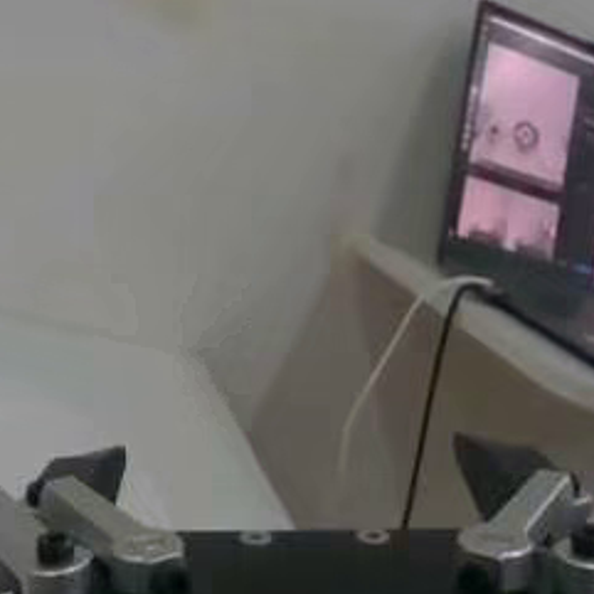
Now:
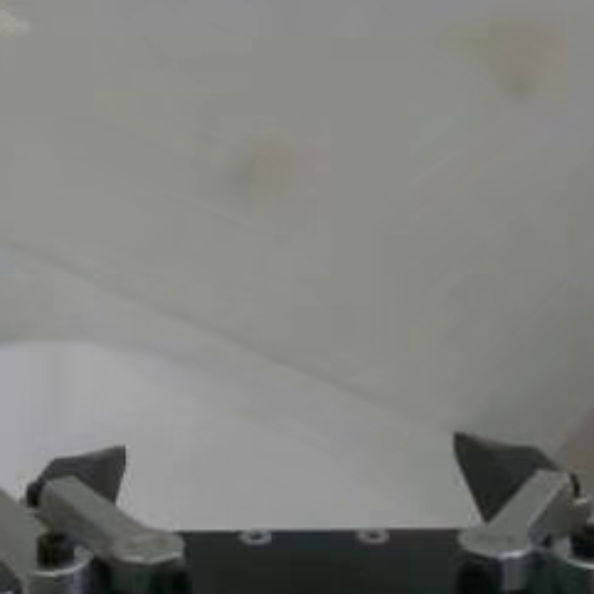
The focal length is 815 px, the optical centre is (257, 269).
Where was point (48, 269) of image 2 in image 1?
out of view
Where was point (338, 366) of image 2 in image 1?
[58, 309]
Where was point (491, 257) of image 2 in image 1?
[185, 181]
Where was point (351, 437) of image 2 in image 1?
[62, 374]
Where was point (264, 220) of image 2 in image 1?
out of view
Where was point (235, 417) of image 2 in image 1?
out of view
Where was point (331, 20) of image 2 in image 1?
out of view
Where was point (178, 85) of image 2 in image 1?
out of view
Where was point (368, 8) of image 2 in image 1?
out of view
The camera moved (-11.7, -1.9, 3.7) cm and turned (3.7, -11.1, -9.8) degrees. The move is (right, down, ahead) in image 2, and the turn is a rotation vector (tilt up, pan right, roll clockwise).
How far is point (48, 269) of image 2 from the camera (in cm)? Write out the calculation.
Match in image 1: out of view, so can't triangulate
Depth ≈ 65.7 cm
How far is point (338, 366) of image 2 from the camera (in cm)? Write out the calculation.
Match in image 1: (58, 309)
Lens distortion: small
With the camera's turn undone = (58, 309) rotated by (-3.7, 11.1, 9.8) degrees = (210, 340)
Disparity in x = 210 - 338 = -128 px
Pixels from centre = 210 - 257 = -47 px
Depth = (focal length · move right - pixels from centre · move ahead) / disparity = (815 · (-11.7) - (-47) · 3.7) / (-128) = (-9535.5 - (-173.9)) / (-128) = -9361.6 / (-128) = 73.1 cm
